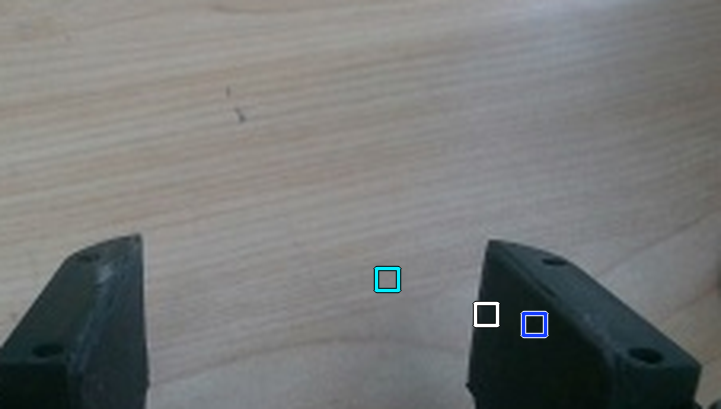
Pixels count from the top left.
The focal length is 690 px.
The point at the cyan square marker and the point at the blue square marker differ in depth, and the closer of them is the point at the blue square marker.
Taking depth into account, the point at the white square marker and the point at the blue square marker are 0.5 in apart.
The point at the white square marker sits 4.0 in from the camera.
